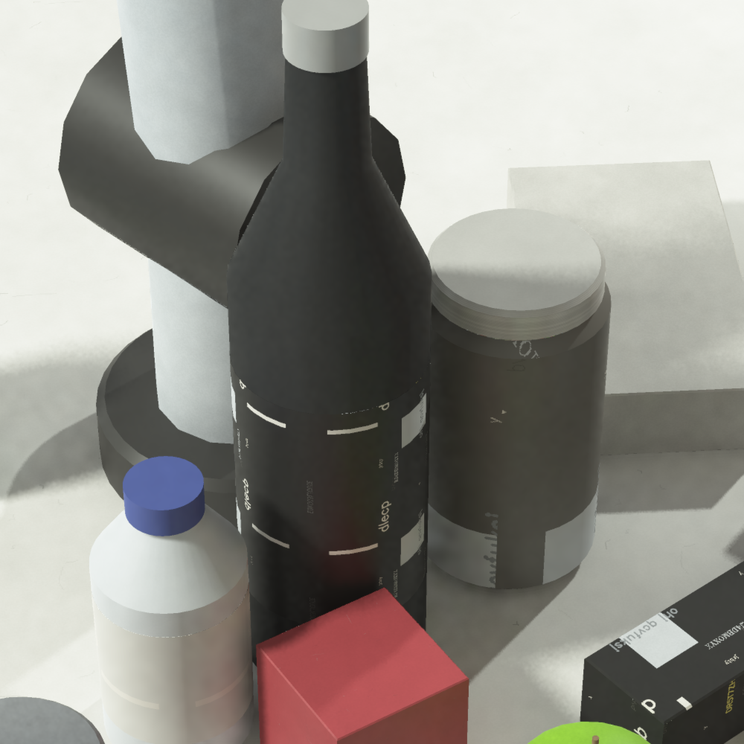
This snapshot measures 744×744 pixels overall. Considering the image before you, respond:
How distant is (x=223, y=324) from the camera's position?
1.10 m

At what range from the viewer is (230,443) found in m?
1.14

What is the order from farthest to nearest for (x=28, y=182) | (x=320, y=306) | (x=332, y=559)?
1. (x=28, y=182)
2. (x=332, y=559)
3. (x=320, y=306)

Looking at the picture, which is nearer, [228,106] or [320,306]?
[320,306]

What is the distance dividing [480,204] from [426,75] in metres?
0.12

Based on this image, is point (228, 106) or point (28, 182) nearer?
point (228, 106)

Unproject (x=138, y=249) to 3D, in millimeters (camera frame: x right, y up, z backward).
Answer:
(-95, 50, -1088)

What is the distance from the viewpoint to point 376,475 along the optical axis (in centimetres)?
100.2

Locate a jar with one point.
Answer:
[515,396]

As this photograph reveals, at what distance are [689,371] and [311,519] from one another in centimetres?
23.8

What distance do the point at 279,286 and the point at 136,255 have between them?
0.36 meters

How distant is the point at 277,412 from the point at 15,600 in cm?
19.3

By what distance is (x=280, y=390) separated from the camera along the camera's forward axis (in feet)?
3.20

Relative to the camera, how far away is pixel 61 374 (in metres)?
1.23

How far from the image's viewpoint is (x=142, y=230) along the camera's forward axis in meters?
1.07

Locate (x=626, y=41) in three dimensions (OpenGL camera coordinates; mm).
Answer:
(138, 180, -1448)

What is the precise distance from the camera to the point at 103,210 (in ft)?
3.57

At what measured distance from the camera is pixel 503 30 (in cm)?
145.6
